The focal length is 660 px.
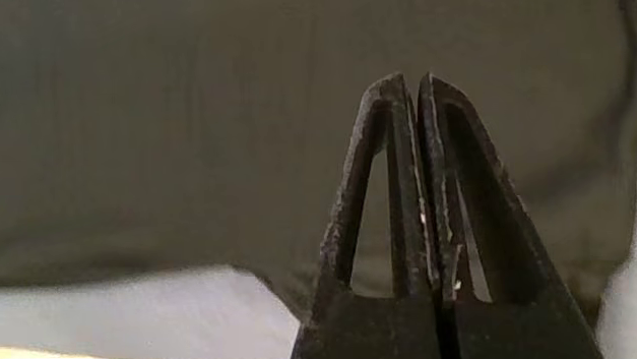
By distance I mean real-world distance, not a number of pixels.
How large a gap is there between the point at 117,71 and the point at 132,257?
0.102m

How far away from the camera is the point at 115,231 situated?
1.169 feet

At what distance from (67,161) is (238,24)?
13.0 centimetres

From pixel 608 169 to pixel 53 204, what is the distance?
28.3 cm

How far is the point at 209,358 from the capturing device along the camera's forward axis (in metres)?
0.397

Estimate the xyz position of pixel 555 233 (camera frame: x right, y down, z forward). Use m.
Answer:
(0.095, 0.021, 0.261)

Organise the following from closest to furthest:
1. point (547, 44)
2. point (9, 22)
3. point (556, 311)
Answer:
point (556, 311)
point (547, 44)
point (9, 22)

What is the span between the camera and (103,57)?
31.7 cm

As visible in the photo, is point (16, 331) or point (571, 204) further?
point (16, 331)

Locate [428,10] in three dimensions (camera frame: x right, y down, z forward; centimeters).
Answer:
(4.3, -6.6, 24.9)

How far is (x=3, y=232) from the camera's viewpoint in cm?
39.0

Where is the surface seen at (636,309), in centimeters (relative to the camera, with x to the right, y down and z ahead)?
(13.6, 5.5, 27.8)

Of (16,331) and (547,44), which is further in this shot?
(16,331)

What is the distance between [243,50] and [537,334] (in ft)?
0.750

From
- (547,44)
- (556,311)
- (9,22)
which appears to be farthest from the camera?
(9,22)

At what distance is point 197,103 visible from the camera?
30.7 cm

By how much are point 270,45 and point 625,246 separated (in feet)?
0.550

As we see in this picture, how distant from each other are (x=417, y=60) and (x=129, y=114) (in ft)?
0.487

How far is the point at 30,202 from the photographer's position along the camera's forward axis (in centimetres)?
37.2

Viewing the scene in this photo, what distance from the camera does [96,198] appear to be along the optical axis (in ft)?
1.157

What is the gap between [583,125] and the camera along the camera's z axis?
0.238m

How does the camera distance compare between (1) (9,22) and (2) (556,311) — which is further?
(1) (9,22)

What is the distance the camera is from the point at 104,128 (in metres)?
0.333
